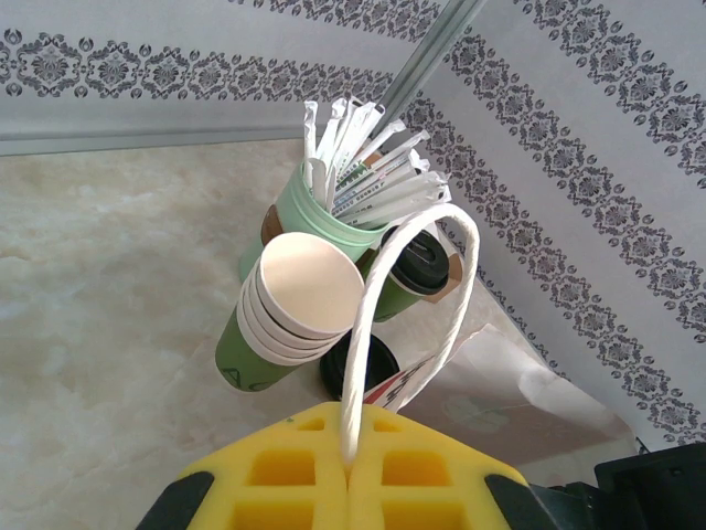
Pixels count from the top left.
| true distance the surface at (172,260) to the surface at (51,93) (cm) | 21.1 |
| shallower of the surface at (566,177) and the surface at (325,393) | surface at (325,393) |
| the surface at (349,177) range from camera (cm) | 45.0 |
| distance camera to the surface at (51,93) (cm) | 44.2 |
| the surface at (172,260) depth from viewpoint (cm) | 45.1 |
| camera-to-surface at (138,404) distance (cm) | 35.7 |
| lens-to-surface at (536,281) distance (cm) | 75.8 |
